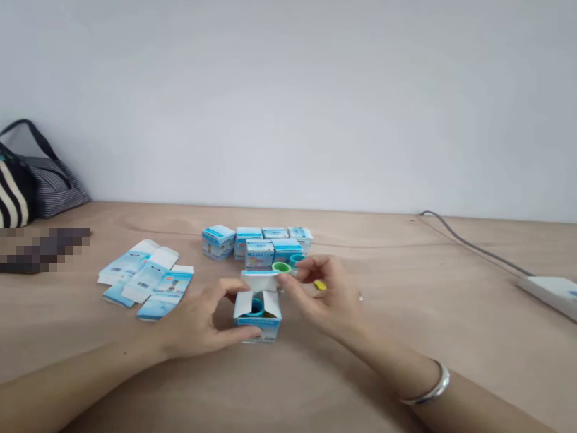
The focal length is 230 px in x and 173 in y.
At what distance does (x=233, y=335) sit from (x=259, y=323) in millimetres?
31

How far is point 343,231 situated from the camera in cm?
59.9

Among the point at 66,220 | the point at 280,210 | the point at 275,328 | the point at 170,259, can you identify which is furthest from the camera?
the point at 280,210

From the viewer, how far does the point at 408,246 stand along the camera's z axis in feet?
1.861

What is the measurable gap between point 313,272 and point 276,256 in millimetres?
99

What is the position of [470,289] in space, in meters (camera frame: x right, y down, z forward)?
(0.296, 0.162, 0.446)

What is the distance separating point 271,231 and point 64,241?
44.2cm

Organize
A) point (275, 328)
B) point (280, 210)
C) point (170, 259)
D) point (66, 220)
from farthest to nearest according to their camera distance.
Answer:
point (280, 210) > point (66, 220) > point (170, 259) > point (275, 328)

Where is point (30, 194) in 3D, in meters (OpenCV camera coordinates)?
(-0.586, -0.071, 0.408)

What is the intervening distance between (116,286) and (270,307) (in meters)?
0.226

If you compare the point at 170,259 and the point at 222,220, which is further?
the point at 222,220

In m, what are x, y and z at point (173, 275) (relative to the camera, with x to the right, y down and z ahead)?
(-0.191, 0.132, 0.346)

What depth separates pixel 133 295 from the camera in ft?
0.926

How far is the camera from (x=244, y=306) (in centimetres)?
24.1

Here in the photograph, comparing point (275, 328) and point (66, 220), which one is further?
point (66, 220)

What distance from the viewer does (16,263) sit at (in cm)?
31.9

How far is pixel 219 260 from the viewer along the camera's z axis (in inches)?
15.86

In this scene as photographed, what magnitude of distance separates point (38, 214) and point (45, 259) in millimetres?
178

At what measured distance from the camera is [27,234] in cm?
33.9

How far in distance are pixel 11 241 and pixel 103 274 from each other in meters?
0.231

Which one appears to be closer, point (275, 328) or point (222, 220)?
point (275, 328)

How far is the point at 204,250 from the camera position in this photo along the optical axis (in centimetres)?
40.2

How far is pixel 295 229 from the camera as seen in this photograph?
0.433 m
